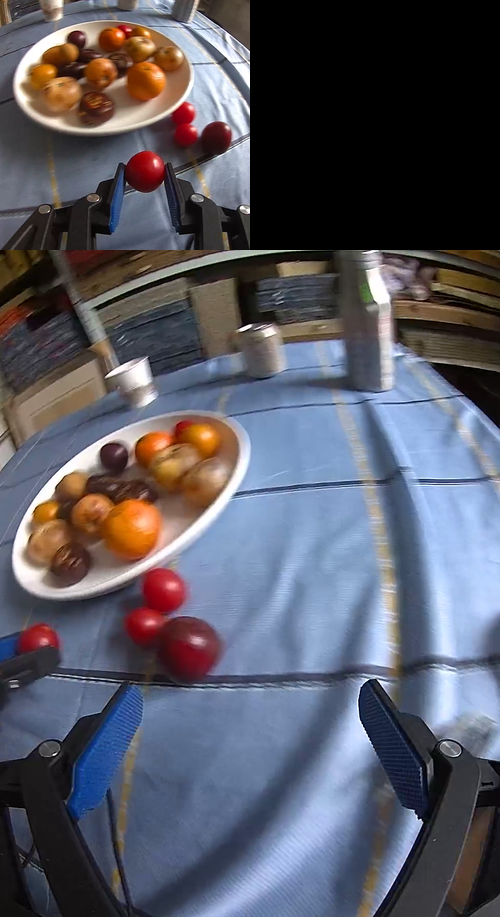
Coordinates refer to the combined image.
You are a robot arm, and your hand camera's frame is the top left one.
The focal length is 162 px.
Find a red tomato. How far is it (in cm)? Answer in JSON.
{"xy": [145, 170], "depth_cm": 10.6}
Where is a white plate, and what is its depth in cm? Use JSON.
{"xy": [181, 91], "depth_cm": 19.0}
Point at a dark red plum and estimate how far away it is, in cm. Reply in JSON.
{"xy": [215, 136], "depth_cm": 16.7}
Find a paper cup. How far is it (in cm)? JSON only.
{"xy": [51, 5], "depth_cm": 28.1}
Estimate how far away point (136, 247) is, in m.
0.12
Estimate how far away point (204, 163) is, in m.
0.18
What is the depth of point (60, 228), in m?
0.06
